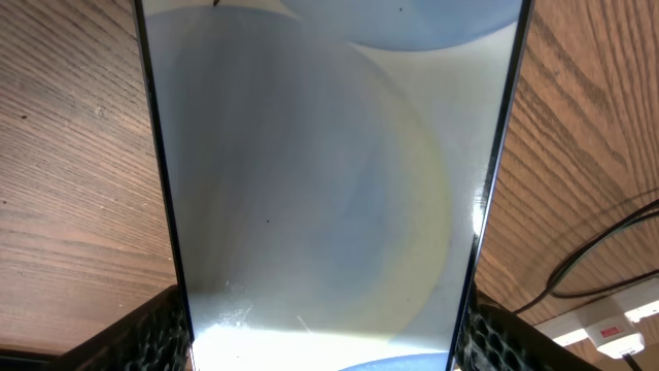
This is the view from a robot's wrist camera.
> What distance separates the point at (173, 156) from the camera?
About 7.1 centimeters
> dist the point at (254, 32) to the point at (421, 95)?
About 3.4 centimeters
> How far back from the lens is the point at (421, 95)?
About 6.6 centimeters
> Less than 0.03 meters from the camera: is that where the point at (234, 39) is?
No
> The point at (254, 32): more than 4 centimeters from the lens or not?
Yes
